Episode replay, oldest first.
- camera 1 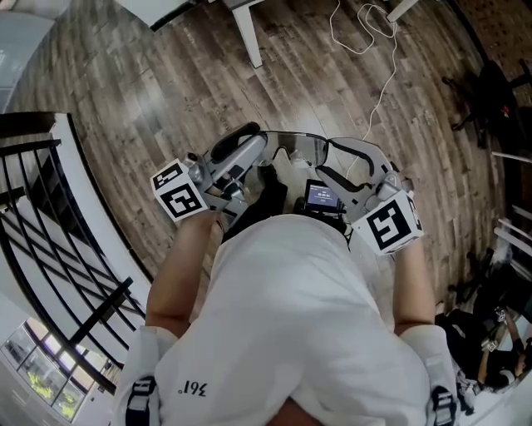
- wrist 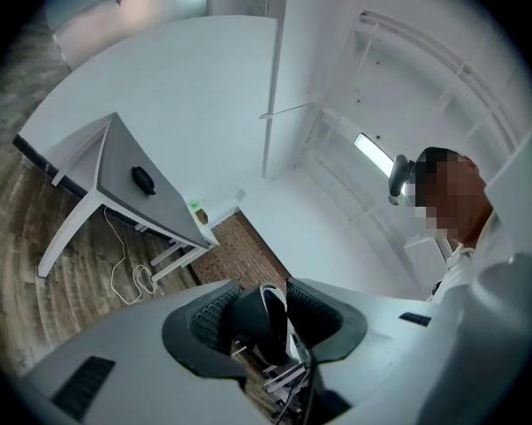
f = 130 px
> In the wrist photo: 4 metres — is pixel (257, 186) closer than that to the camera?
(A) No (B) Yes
B
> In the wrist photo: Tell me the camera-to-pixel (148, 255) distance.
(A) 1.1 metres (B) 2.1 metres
A
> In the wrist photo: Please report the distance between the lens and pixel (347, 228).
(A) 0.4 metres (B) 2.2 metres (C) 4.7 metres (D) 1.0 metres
B
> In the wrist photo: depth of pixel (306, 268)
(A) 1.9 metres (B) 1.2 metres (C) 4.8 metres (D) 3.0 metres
A
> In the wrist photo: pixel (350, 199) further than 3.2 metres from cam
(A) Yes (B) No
B
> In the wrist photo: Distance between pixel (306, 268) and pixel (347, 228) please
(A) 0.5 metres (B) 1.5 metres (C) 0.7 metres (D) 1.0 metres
D
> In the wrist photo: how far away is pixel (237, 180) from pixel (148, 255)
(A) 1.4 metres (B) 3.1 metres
A
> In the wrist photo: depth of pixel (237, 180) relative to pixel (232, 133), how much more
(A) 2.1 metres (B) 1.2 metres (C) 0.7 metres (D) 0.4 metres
C
